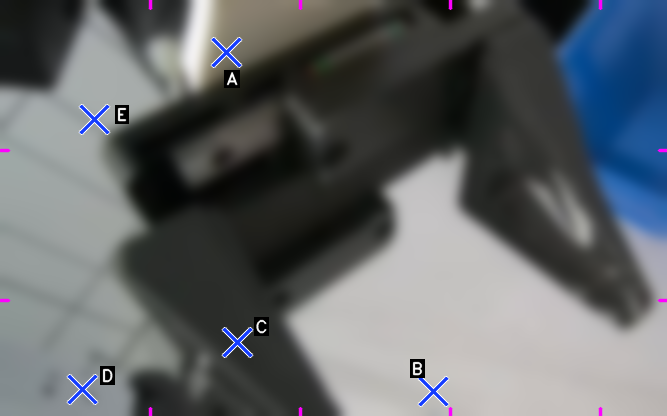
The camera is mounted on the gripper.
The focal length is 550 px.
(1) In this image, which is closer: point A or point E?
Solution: point A
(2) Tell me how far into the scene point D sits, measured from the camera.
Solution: ~0.462 metres
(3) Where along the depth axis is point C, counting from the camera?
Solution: ~0.120 metres
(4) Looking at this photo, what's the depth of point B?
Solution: ~0.454 metres
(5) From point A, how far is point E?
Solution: ~0.625 metres
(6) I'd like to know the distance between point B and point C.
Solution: ~0.371 metres
